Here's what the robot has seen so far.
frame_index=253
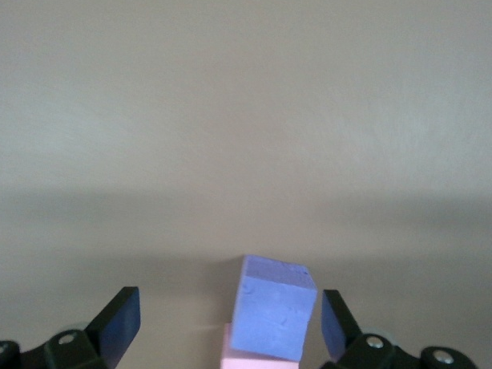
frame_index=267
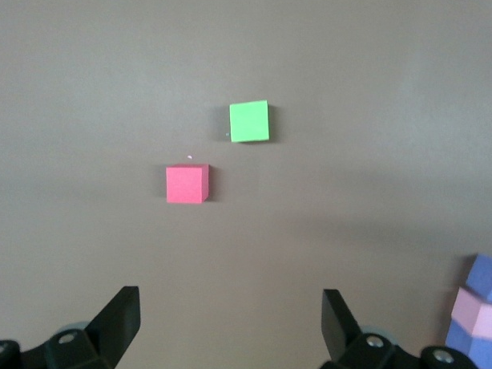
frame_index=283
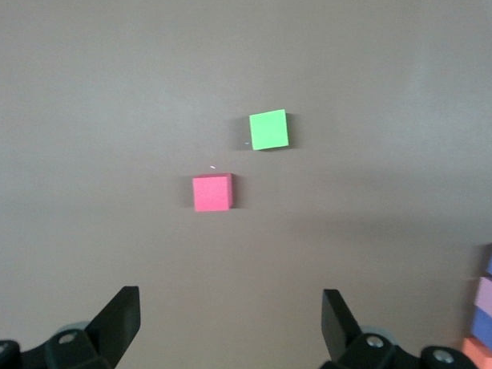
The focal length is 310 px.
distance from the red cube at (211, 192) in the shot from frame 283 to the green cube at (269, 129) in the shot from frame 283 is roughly 152 mm
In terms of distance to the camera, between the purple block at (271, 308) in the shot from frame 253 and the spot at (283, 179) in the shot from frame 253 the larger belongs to the spot at (283, 179) in the shot from frame 253.
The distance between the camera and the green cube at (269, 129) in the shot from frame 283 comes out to 532 mm.
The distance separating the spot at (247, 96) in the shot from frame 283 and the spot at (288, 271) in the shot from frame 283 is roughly 347 mm.
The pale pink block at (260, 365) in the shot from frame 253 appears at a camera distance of 243 mm.
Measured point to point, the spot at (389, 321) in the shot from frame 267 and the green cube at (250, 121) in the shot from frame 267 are 462 mm apart.
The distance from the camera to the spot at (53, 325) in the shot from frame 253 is 307 mm.
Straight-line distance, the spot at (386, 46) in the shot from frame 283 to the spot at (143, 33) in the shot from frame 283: 443 mm.
